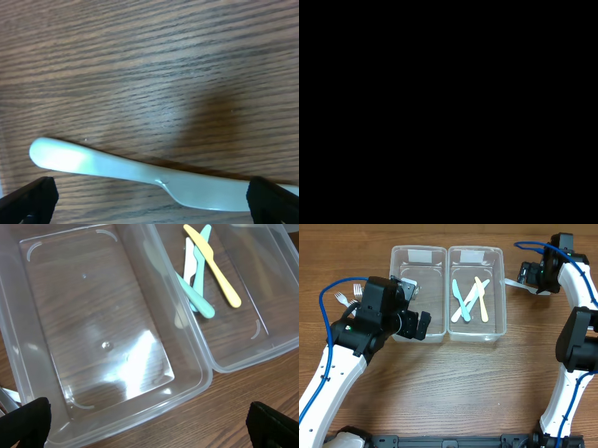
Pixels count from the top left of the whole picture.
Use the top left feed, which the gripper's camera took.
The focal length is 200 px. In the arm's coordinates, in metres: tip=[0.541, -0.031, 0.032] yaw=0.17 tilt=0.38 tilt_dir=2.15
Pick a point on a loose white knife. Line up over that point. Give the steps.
Loose white knife: at (139, 171)
Where the gripper would land: (158, 160)
Error right in the image ≈ -0.013 m
Error up in the image ≈ -0.008 m
Image right, in the arm's axes = (cos(yaw), sin(yaw)) = (cos(0.17), sin(0.17)) = (0.986, 0.169)
Image up, in the arm's axes = (-sin(yaw), cos(yaw)) = (-0.169, 0.986)
Move = error right * image right + error up * image up = -0.013 * (0.986, 0.169) + (-0.008) * (-0.169, 0.986) = (-0.011, -0.010) m
New position = tip + move = (0.541, -0.031) + (-0.011, -0.010) = (0.530, -0.041) m
Length of the move = sqrt((-0.011)^2 + (-0.010)^2) = 0.015 m
Lined up already (within 0.02 m)? 0.015 < 0.02, so yes
